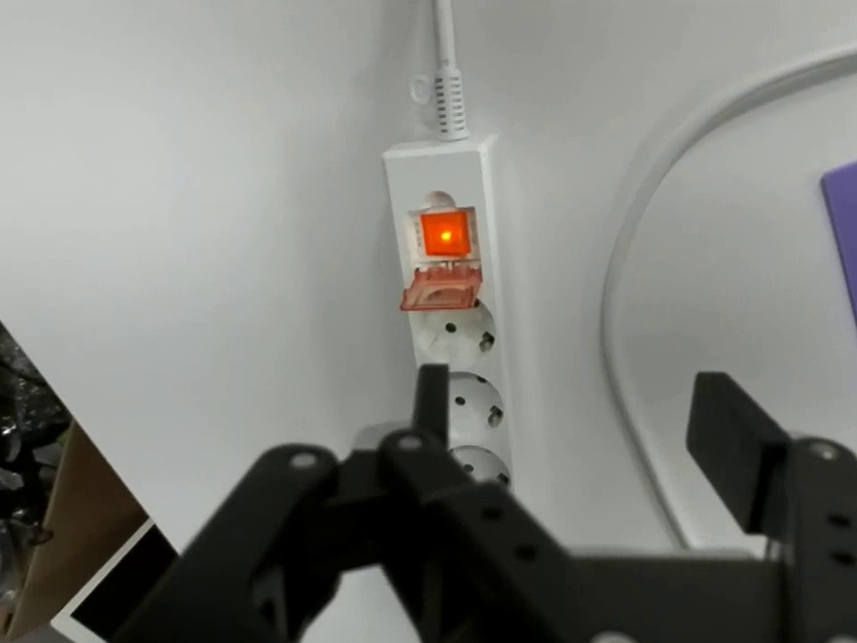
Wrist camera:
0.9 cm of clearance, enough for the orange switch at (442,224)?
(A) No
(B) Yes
(A) No
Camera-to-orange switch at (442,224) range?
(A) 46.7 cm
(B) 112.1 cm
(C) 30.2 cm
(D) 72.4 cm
(C) 30.2 cm
